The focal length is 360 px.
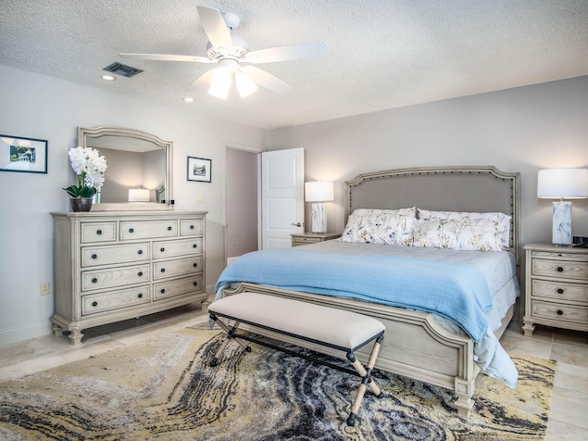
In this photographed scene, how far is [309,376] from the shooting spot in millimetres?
2422

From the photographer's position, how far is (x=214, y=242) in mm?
4845

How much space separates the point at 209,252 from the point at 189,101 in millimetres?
1927

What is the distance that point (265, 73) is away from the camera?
2.55 m

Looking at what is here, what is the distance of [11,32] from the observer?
97.6 inches

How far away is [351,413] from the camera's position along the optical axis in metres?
1.88

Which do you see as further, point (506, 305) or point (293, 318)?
point (506, 305)

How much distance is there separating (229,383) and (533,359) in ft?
7.58

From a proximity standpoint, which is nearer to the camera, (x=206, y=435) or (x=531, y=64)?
(x=206, y=435)

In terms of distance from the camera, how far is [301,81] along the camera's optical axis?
349 cm

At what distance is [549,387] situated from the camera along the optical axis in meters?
2.29

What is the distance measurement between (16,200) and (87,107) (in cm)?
112

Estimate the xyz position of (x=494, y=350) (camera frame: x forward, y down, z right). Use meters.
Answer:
(1.96, 0.72, 1.10)

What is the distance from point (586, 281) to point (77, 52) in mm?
4543

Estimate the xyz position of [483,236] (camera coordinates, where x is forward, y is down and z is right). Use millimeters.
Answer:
(3343, 152, 1783)

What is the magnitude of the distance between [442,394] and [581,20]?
2572mm

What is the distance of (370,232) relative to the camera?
399 centimetres

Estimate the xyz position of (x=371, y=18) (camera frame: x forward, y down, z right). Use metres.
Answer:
(2.30, -1.31, 0.50)

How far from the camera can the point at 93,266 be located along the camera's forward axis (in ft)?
10.4

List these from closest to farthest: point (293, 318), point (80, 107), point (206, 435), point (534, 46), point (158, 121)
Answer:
point (206, 435) < point (293, 318) < point (534, 46) < point (80, 107) < point (158, 121)

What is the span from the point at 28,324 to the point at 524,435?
3.85 meters

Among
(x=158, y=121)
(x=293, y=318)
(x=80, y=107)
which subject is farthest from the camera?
(x=158, y=121)
